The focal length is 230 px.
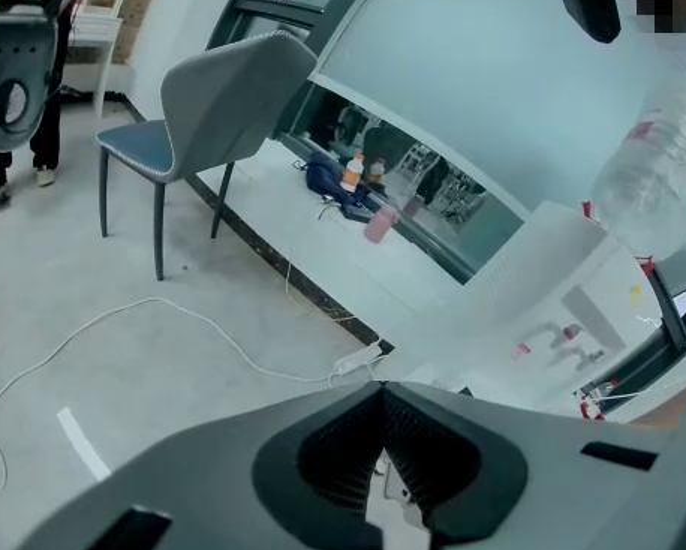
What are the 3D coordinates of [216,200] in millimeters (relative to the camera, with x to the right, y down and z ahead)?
(-668, -380, 1115)

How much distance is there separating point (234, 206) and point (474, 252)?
120.9cm

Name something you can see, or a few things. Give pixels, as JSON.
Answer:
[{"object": "clear bottle", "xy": [667, 164]}, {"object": "water dispenser", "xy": [569, 282]}]

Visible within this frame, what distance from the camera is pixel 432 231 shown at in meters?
1.089

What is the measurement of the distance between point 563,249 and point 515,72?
0.873 metres

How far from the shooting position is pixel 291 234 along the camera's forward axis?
93.2cm

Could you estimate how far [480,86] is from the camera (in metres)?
0.652

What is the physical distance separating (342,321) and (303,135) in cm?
107.1

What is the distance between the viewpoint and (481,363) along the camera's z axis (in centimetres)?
41.4

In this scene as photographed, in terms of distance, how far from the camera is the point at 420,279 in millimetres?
783

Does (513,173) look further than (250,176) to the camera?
No

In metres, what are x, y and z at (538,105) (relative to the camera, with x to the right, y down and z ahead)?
(0.748, -0.695, 0.562)

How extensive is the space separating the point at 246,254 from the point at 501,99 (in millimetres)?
1308

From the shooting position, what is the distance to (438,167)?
3.078 feet

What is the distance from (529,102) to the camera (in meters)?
0.577

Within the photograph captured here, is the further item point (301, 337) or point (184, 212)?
point (184, 212)

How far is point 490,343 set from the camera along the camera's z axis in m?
0.362

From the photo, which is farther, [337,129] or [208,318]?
[337,129]
